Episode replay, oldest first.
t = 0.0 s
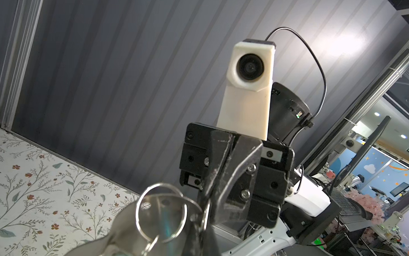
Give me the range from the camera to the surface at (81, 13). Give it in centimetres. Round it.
54 cm
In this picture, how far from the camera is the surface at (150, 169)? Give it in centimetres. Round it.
73 cm
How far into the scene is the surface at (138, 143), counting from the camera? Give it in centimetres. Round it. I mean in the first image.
69 cm
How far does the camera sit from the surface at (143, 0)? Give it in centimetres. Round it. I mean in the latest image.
53 cm
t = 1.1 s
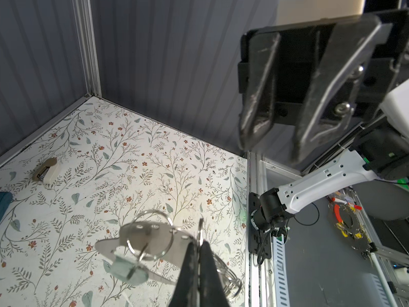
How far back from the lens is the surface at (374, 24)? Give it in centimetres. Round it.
10 cm
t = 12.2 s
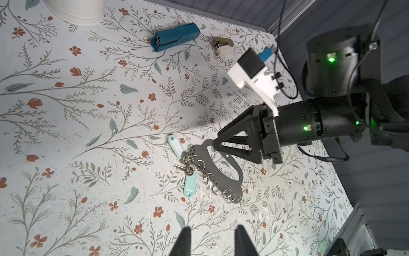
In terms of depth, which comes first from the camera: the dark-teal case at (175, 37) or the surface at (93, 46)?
the surface at (93, 46)
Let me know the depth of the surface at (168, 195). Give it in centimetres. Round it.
32 cm
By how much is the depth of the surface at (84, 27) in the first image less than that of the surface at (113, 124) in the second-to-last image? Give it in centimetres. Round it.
10 cm
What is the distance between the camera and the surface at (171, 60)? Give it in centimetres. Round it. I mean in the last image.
44 cm
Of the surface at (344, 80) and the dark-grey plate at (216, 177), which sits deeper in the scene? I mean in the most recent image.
the dark-grey plate at (216, 177)
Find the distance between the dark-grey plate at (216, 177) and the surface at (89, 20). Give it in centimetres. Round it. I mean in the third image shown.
37 cm
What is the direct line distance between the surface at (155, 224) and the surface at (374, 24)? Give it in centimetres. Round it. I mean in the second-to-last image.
16 cm
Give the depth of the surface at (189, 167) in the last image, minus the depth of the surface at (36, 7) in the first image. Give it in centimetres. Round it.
-16 cm
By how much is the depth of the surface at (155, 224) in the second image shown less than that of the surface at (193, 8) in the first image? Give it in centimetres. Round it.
43 cm
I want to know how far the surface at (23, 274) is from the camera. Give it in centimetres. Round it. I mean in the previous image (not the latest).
33 cm
